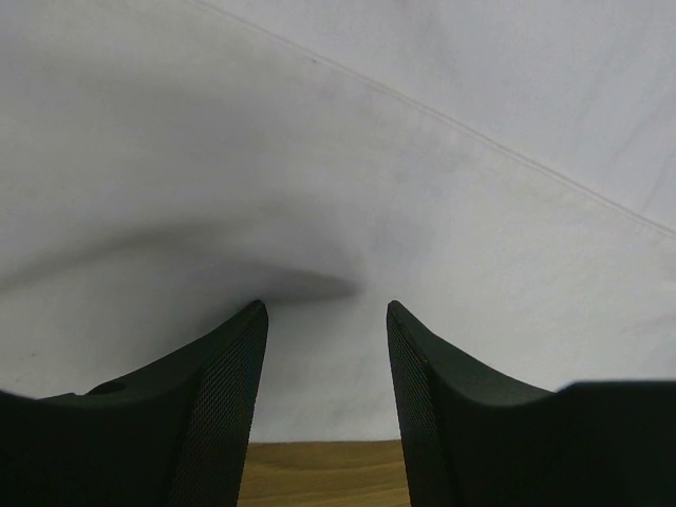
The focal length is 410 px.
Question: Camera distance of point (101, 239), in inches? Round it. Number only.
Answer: 5

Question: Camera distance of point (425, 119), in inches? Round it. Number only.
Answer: 6

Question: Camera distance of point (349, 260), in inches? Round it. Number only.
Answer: 6

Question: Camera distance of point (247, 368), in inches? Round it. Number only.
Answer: 5

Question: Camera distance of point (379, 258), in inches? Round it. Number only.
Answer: 7

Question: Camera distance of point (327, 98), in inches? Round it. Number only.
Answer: 5

